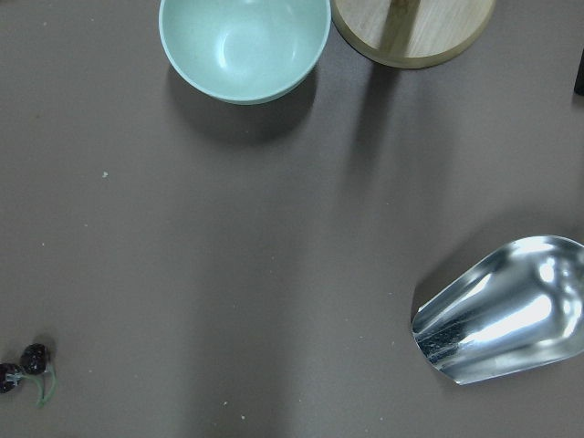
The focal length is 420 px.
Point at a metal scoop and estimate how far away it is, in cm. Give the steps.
Pixel: (507, 318)
Opposite edges: (489, 254), (518, 370)
Apparent size = √((518 − 489)² + (370 − 254)²) = 120 px
True size ≈ 9.8 cm
Distance = focal length × true size ÷ apparent size = 420 × 9.8 ÷ 120 = 34.3 cm
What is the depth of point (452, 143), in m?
0.374
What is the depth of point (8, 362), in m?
0.375
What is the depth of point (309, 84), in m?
0.383
